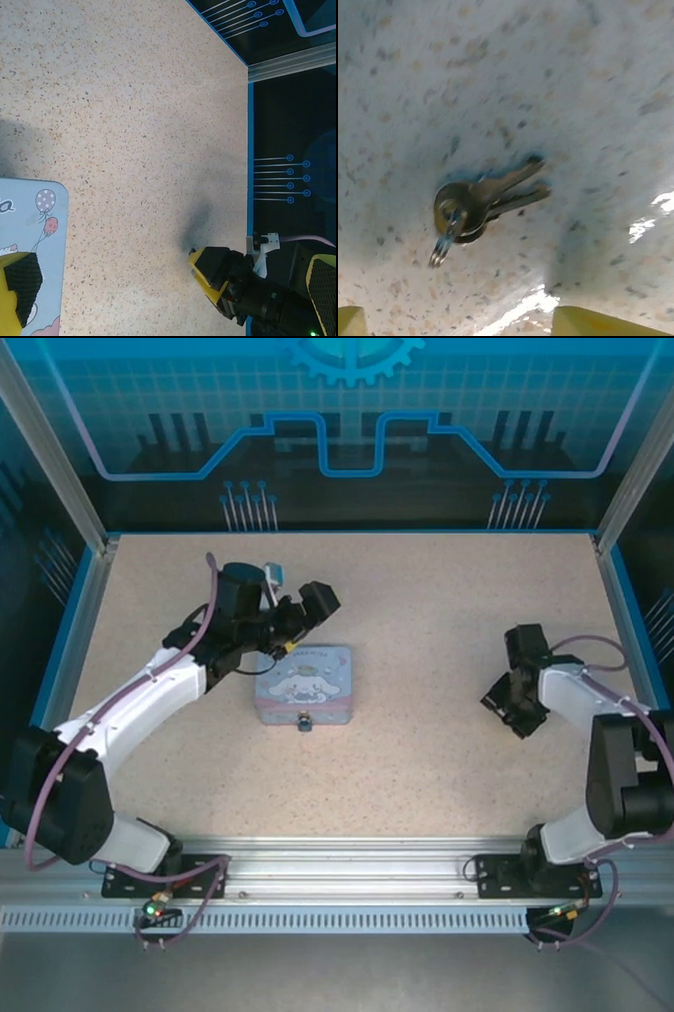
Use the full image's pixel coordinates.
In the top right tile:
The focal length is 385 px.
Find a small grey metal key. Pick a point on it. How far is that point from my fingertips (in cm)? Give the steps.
Where the fingertips would meet: pixel (458, 325), depth ≈ 9.3 cm
Small grey metal key: pixel (481, 204), depth ≈ 9.7 cm
Forward = object depth − fingertip depth = 9.7 − 9.3 = 0.4 cm
Right of the fingertips ≈ 0.6 cm
Down from the fingertips ≈ -2.9 cm
Distance = √(forward² + right² + down²) = √(0.4² + 0.6² + (-2.9)²) = 3.0 cm
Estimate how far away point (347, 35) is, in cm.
9.2
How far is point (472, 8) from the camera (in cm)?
8.5
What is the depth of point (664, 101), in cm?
8.4
